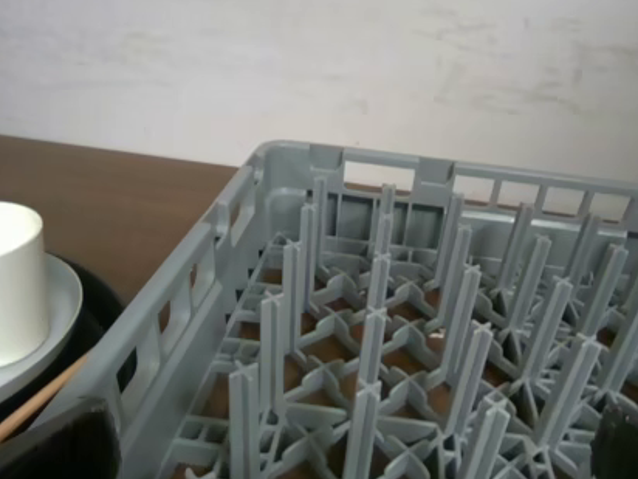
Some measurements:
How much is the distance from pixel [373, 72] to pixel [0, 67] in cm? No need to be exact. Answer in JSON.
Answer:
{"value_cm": 46}
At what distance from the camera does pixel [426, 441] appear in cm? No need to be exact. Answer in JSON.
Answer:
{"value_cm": 27}
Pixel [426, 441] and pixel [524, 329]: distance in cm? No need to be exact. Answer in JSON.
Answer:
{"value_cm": 14}
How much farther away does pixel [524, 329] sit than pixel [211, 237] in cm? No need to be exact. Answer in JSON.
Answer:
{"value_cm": 6}
